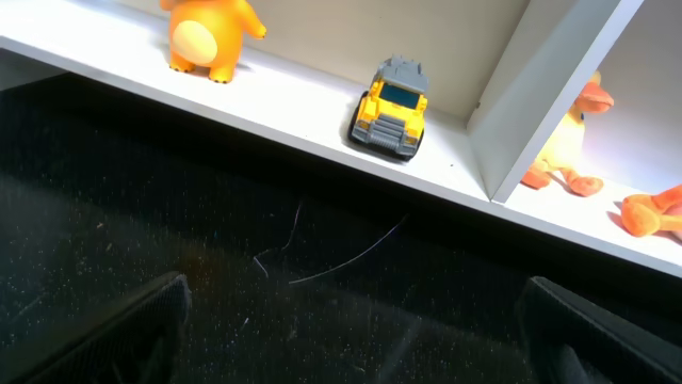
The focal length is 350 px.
The point at column 593, row 229 nearer to the lens than the point at column 652, row 75? True or false?
True.
The point at column 470, row 89 nearer to the lens than the point at column 523, row 195? True or false?
False.
The yellow plush duck located at column 567, row 133 nearer to the lens than the point at column 533, row 240? True or false?
True.
The point at column 489, row 118 nearer to the lens than the point at column 571, row 254? True or false?
True.
So how far is the point at column 593, row 229 from the yellow plush duck located at column 567, row 133? Tell me briefly.
About 100 millimetres apart.
